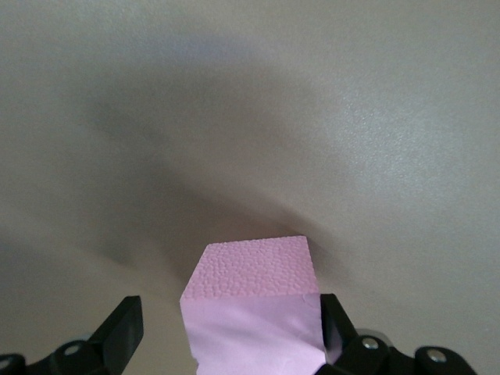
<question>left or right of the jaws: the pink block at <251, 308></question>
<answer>I'm going with right.</answer>
